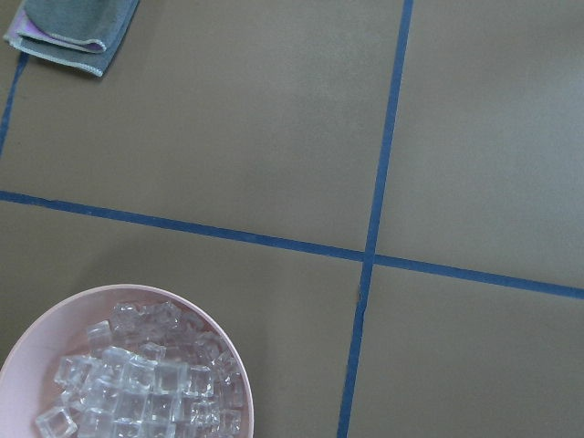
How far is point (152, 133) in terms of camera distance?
448 mm

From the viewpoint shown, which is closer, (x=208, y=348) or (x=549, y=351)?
(x=208, y=348)

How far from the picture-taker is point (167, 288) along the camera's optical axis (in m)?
0.425

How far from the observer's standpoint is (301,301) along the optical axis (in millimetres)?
422

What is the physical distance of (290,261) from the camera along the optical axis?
16.84 inches

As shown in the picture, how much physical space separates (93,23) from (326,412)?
1.536 feet

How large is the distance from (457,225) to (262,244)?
0.200m

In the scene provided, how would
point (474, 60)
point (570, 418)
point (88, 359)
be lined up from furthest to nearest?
point (474, 60)
point (570, 418)
point (88, 359)

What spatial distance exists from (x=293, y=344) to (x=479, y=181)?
25.3 centimetres

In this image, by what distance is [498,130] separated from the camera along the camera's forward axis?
443 millimetres

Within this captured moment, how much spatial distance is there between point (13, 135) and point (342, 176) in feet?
1.161

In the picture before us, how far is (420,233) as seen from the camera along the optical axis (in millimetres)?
430

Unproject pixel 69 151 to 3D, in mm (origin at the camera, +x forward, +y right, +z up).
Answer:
(447, -237, 71)

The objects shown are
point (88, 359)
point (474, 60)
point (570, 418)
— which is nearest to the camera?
point (88, 359)

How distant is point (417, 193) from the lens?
435 millimetres

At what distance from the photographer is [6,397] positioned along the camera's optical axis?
1.083 feet

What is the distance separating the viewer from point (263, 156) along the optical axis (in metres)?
0.443

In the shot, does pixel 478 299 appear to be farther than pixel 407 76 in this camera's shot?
No

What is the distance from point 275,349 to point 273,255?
0.300 feet

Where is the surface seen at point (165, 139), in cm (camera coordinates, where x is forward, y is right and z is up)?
(44.7, -13.5, 8.3)

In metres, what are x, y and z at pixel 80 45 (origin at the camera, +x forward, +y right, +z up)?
(0.448, -0.226, 0.183)

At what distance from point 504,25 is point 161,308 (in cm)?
46.0
